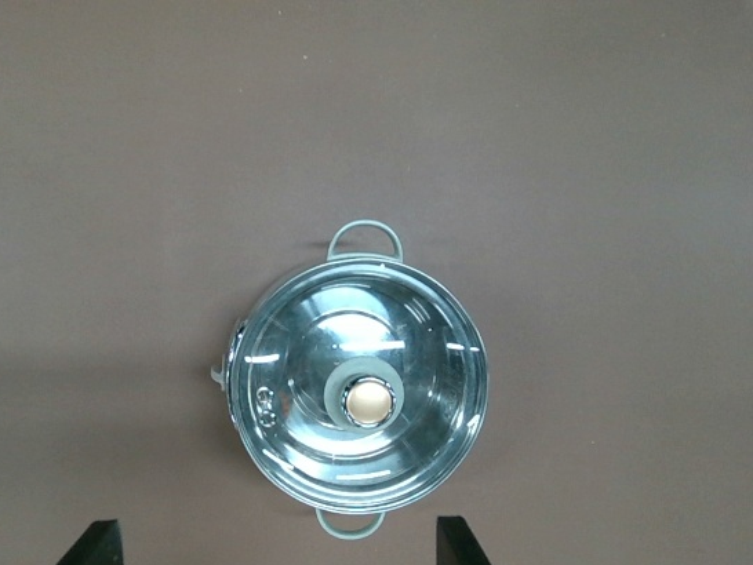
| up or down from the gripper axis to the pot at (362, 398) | down |
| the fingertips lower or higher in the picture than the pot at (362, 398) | lower |
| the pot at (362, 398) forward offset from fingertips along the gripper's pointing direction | 28 centimeters |
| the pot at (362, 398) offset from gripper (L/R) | 5 centimeters right |
